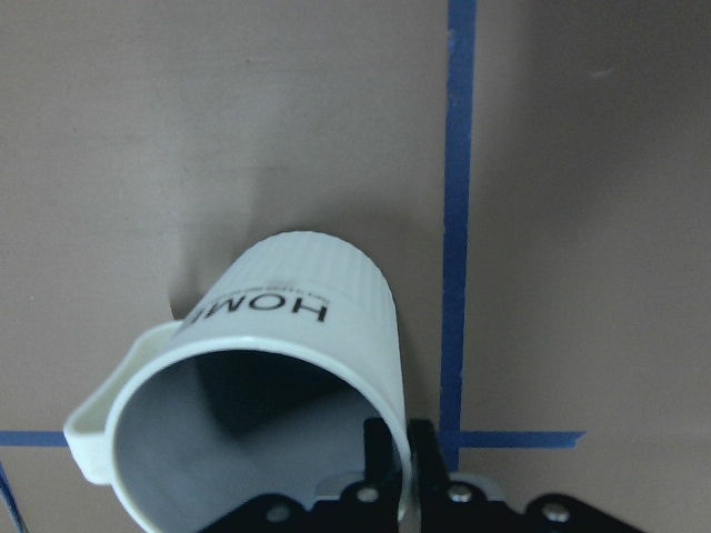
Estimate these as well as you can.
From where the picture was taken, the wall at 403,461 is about 136 millimeters away.
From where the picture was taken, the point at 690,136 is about 215 millimeters away.
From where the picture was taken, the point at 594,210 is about 227 millimeters away.
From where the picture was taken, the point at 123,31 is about 214 millimeters away.
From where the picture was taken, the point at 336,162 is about 227 millimeters away.
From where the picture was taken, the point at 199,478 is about 167 millimeters away.
